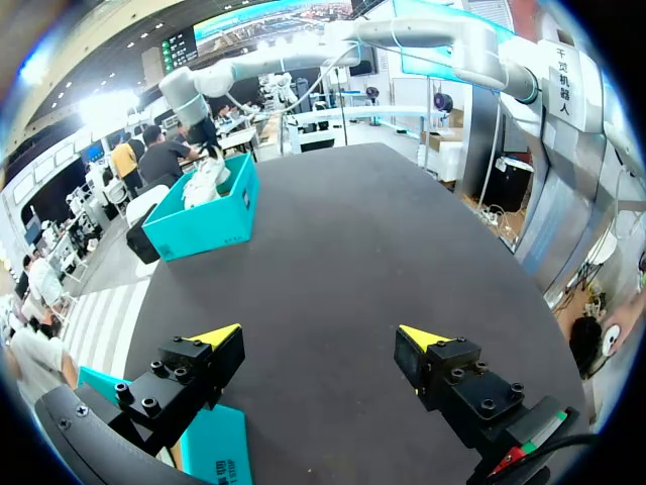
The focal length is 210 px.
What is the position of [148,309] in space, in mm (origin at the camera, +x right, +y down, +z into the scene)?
(-441, 159, 399)

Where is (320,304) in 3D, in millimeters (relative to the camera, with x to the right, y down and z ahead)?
(-1, 103, 379)

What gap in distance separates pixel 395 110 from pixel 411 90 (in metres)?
2.26

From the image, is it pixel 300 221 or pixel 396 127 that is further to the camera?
pixel 396 127

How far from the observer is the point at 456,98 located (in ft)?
7.10

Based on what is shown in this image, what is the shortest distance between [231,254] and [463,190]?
2237 millimetres

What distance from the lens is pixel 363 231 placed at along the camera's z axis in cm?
51.0

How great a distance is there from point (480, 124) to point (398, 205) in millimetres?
1745

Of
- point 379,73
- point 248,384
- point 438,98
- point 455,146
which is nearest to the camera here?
point 248,384

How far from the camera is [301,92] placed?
2675mm

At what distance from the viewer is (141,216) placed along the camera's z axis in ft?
3.67

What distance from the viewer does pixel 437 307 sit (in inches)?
13.17

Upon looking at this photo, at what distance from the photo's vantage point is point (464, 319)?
303 mm

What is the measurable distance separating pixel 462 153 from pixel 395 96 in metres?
3.40

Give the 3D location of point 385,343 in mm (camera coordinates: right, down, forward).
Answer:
(103, 152, 307)

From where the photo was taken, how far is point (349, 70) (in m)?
4.83

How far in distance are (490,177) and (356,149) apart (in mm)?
1596

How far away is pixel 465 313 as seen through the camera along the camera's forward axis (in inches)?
12.26

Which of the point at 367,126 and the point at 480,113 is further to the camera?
the point at 367,126

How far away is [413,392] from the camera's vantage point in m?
0.24

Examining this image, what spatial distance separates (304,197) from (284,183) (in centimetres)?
15.6

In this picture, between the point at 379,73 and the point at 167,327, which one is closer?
the point at 167,327

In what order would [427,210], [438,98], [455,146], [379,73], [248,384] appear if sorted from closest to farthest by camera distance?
1. [248,384]
2. [427,210]
3. [455,146]
4. [438,98]
5. [379,73]
